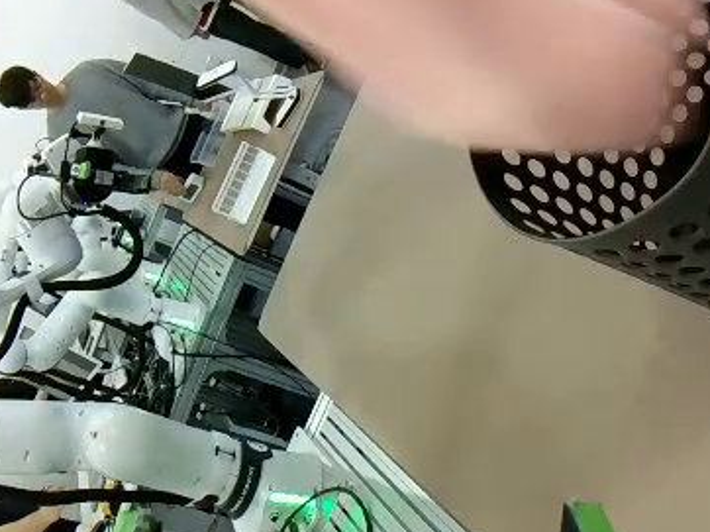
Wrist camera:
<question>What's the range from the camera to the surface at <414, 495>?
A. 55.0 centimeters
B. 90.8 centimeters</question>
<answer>B. 90.8 centimeters</answer>
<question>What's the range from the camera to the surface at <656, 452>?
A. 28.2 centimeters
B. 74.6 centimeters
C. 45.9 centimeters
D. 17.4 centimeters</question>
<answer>C. 45.9 centimeters</answer>
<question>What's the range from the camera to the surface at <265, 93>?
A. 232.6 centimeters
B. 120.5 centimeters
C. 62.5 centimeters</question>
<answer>A. 232.6 centimeters</answer>
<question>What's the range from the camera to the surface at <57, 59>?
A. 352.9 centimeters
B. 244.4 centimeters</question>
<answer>A. 352.9 centimeters</answer>
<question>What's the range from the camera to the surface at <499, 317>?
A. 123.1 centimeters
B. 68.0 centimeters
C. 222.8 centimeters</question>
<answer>B. 68.0 centimeters</answer>
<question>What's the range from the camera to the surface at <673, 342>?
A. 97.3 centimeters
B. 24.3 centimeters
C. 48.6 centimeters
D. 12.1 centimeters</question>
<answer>C. 48.6 centimeters</answer>
